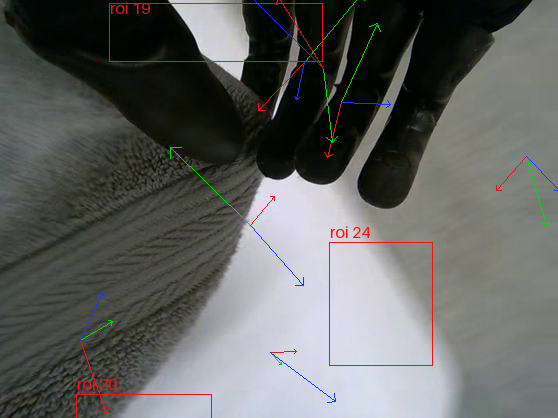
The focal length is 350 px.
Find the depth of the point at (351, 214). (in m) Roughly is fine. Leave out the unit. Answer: 0.64
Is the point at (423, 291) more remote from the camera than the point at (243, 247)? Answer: yes
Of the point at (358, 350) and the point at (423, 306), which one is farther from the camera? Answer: point at (423, 306)
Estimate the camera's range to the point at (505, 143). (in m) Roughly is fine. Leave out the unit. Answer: 0.49
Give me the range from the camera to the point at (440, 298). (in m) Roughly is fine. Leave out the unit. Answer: 0.58
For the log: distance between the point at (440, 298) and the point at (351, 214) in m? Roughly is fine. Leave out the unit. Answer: 0.21
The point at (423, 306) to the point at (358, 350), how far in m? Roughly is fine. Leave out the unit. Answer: 0.21
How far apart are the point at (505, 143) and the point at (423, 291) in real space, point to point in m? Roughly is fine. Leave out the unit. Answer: 0.27
